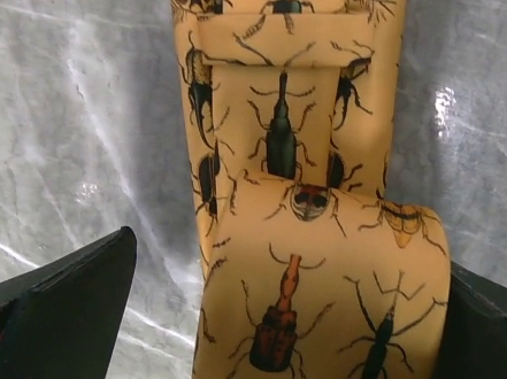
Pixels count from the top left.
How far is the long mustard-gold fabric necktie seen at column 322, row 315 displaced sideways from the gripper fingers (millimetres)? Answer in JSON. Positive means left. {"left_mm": -15}
